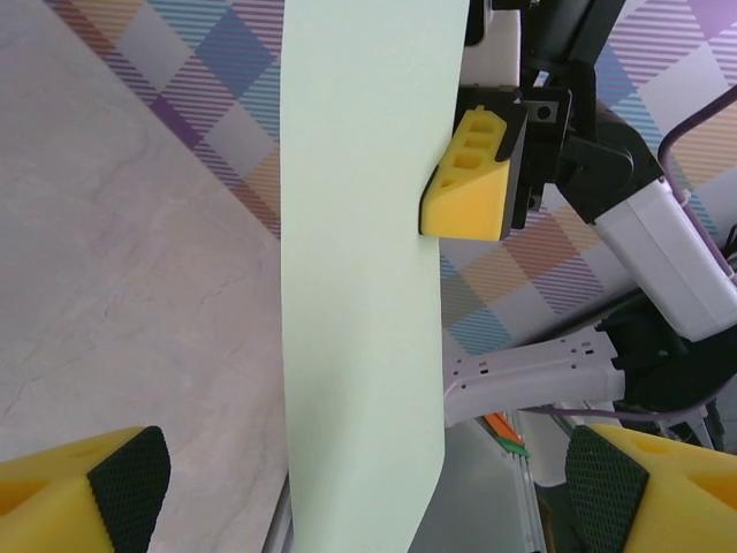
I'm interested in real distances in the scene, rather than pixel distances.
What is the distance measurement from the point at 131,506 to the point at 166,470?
0.045 feet

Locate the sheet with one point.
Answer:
(357, 254)

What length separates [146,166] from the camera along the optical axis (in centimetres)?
56.7

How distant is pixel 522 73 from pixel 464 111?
0.088m

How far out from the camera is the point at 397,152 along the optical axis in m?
0.138

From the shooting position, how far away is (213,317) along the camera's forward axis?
0.521 meters

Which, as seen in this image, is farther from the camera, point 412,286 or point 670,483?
point 412,286

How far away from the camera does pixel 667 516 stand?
0.064 m

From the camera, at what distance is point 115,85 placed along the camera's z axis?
603mm

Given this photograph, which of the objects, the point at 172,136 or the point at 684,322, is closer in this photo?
the point at 684,322

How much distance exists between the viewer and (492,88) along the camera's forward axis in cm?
20.7

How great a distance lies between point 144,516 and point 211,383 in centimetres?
40.8

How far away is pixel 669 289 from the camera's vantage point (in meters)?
0.354

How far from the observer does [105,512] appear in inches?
2.85

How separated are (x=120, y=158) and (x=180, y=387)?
292mm

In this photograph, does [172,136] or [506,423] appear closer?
[172,136]

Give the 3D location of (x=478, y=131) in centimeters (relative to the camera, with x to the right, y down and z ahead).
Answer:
(5.0, -6.2, 19.2)

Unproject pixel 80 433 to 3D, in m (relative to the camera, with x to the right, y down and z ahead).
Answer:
(-0.220, 0.121, 0.349)
